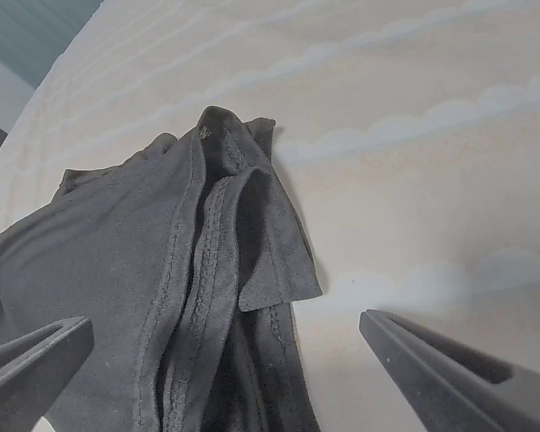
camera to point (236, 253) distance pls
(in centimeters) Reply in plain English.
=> In camera coordinates, point (236, 253) has a depth of 12.5 centimeters.
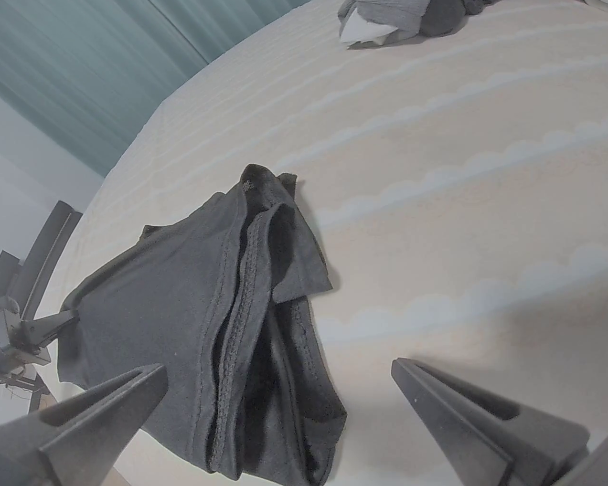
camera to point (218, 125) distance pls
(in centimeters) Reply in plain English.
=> In camera coordinates, point (218, 125) has a depth of 38.1 centimeters.
